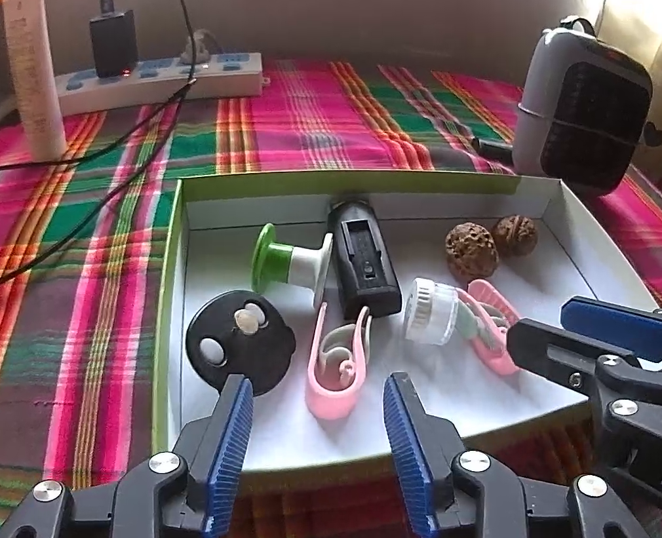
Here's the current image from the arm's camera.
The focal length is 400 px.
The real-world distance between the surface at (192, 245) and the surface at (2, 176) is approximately 8.1 inches.
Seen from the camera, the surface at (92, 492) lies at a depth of 2.6 inches.
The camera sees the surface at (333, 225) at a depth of 7.9 inches.
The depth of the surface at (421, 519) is 2.7 inches.
